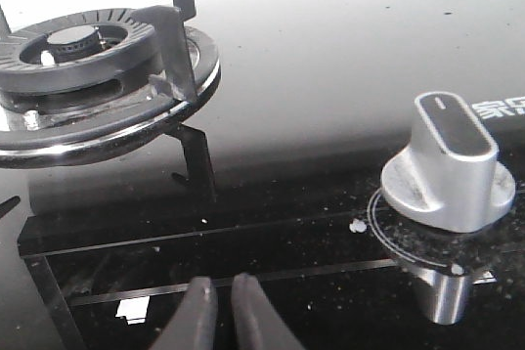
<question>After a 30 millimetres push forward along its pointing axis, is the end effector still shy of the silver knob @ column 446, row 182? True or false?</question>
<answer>True.</answer>
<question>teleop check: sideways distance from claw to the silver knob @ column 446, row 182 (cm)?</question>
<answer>7.1 centimetres right, roughly.</answer>
